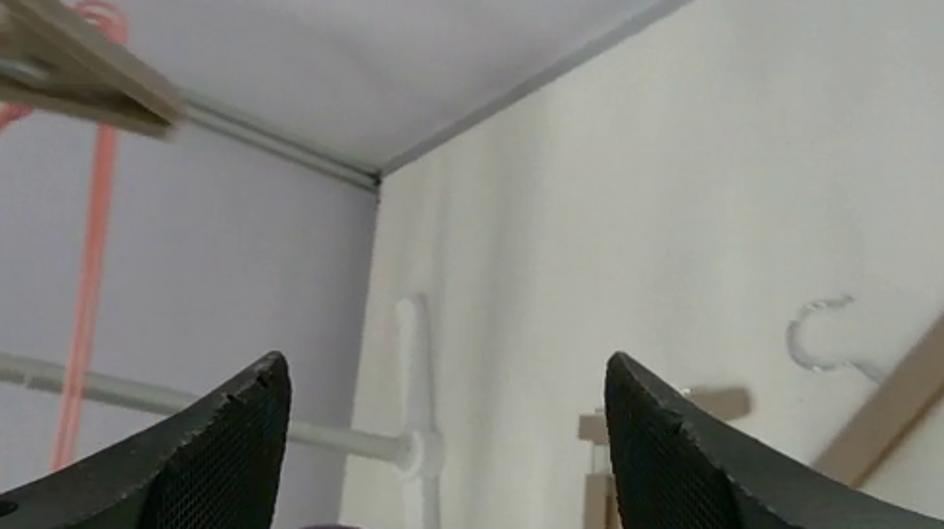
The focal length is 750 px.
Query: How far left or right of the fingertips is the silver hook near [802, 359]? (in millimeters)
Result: Around 230 millimeters right.
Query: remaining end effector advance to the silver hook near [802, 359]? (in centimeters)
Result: I'd say 19.1 centimeters.
